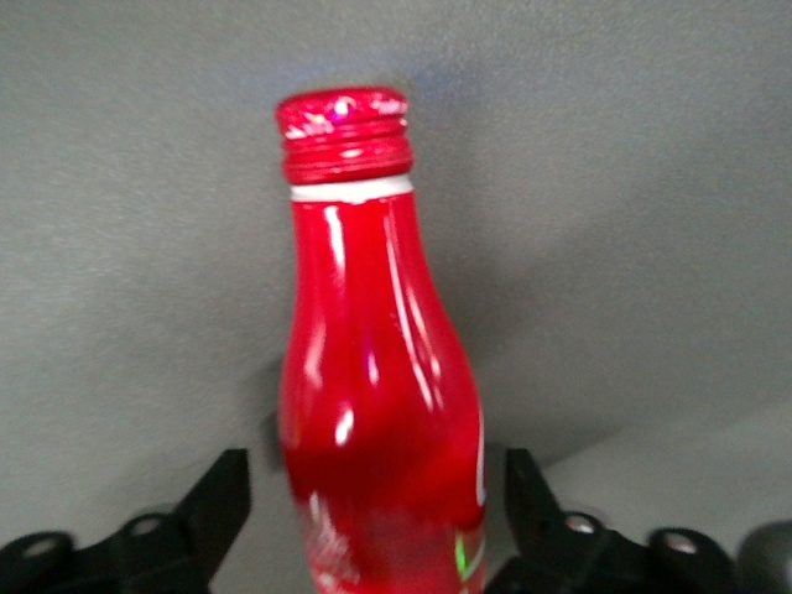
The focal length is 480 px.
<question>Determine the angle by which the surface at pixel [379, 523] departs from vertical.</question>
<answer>Roughly 84°</answer>
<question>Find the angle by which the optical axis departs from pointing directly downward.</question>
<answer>Roughly 17°</answer>
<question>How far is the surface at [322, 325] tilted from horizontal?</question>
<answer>Roughly 31°</answer>
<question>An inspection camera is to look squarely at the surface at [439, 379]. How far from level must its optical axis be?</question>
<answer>Roughly 52°</answer>
